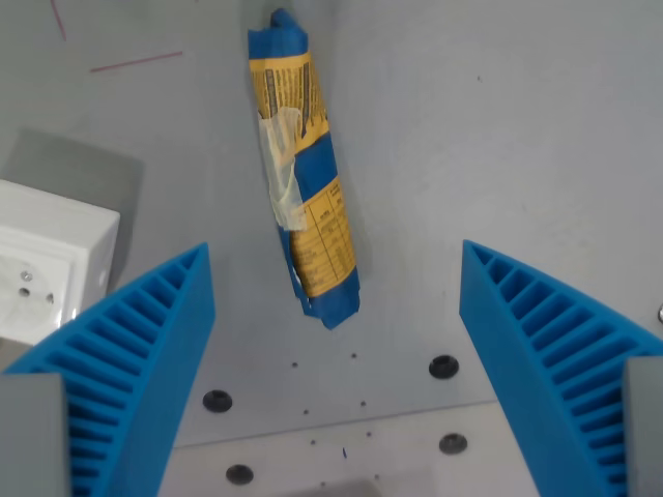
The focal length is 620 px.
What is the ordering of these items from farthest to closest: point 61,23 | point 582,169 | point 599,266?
1. point 599,266
2. point 582,169
3. point 61,23

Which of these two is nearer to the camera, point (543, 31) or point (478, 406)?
point (543, 31)

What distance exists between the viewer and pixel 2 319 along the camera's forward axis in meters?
0.310

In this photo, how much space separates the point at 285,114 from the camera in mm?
281

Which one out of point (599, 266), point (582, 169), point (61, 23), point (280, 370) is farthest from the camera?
point (280, 370)

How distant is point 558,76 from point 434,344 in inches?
6.40

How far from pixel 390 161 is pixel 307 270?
72mm

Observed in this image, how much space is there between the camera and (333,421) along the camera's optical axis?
396mm

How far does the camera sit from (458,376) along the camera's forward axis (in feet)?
1.255

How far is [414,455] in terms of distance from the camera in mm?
409

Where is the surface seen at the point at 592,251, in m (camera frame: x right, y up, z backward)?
(0.142, 0.002, -0.348)

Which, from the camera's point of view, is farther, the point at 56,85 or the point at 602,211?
the point at 602,211

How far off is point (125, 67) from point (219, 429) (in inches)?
8.75

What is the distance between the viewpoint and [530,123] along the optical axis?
1.038 ft

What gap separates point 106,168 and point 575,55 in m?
0.238

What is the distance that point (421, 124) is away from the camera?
315 millimetres

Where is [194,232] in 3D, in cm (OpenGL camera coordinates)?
(-7.6, 1.2, -33.8)

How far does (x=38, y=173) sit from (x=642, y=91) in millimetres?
305

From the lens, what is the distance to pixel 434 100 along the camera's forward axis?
310mm

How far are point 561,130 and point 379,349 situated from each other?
0.158m

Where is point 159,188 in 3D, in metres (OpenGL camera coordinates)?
(-0.091, 0.035, -0.327)

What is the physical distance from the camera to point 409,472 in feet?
1.362

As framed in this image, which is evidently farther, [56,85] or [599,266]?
[599,266]
